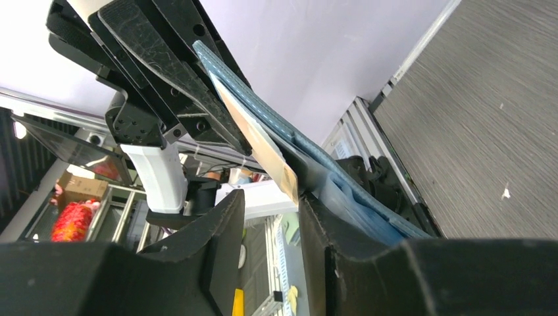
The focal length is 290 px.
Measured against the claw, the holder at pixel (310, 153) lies right.
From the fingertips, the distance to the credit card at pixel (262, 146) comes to 34 millimeters.
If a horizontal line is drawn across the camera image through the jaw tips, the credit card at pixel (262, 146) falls above it.
